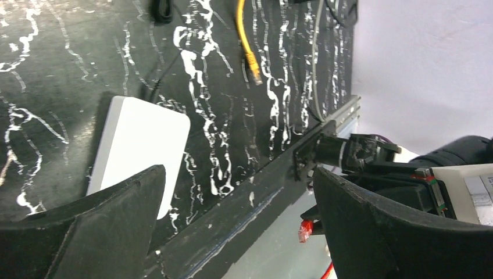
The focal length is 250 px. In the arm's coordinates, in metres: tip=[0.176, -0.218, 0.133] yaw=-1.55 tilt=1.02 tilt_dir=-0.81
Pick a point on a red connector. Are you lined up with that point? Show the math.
Red connector: at (305, 231)
Spot straight below the gripper: (143, 141)
Offset right in the picture ≈ 0.114 m
Offset up in the picture ≈ -0.102 m
Picture right, in the arm's axes = (cos(yaw), sin(yaw)) = (cos(-1.55), sin(-1.55)) = (0.021, -1.000)
Picture up, in the arm's axes = (-sin(yaw), cos(yaw)) = (1.000, 0.021)
Move = offset right · picture right + offset up · picture up = 0.114 · (0.021, -1.000) + (-0.102) · (1.000, 0.021) = (-0.100, -0.116) m
New position = tip + move = (0.176, -0.218) + (-0.100, -0.116) = (0.076, -0.334) m
Distance to move = √((-0.100)² + (-0.116)²) = 0.153 m
Lined up (within 0.02 m)? 0.153 ≥ 0.02, so no
